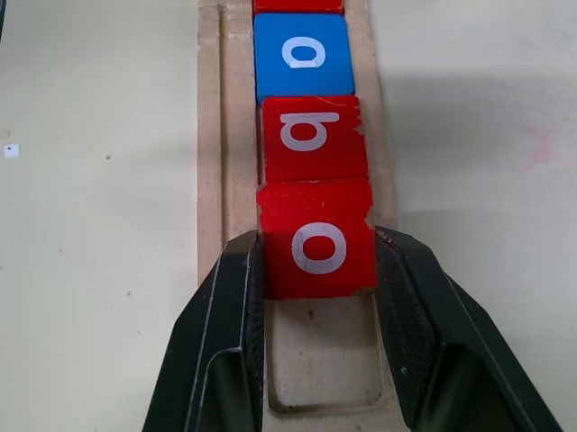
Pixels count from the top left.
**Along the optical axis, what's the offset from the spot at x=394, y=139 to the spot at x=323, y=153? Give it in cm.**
Roughly -2.7 cm.

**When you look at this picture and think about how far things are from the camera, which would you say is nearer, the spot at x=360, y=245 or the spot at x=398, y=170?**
the spot at x=360, y=245

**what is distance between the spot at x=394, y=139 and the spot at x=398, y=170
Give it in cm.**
That's roughly 1.2 cm.

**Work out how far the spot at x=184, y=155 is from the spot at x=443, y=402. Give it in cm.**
Best guess: 10.8 cm.

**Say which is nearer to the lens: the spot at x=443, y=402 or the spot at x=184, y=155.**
The nearer one is the spot at x=443, y=402.

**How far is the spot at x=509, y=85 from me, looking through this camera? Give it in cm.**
Its depth is about 14.7 cm.

